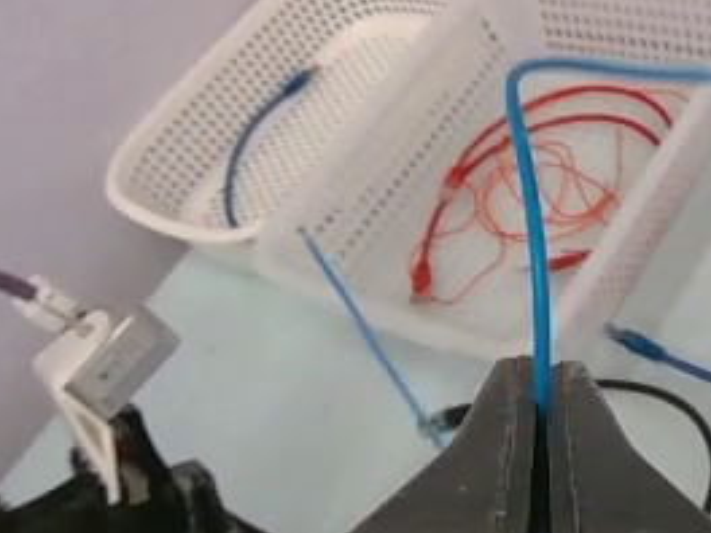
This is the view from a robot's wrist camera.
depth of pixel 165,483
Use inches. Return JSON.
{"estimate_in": 16.7}
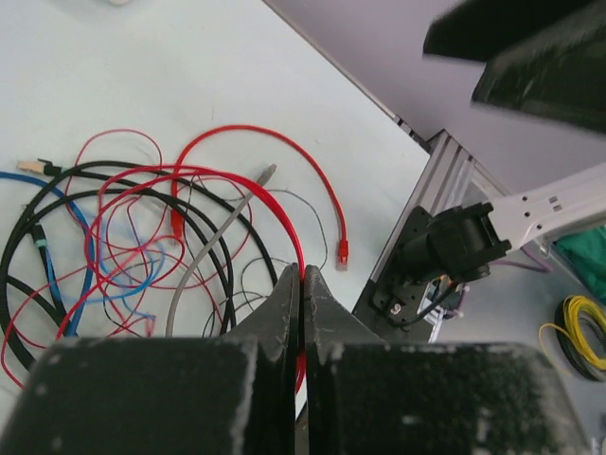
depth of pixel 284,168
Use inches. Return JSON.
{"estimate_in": 20.1}
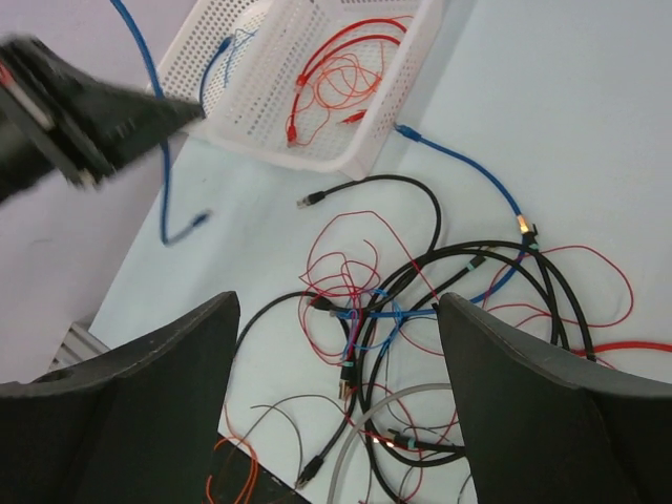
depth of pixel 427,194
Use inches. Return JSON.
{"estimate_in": 20.1}
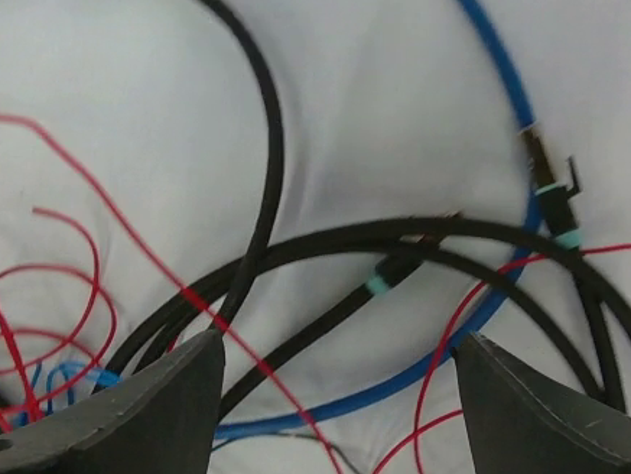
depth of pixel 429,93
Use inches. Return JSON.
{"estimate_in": 8.3}
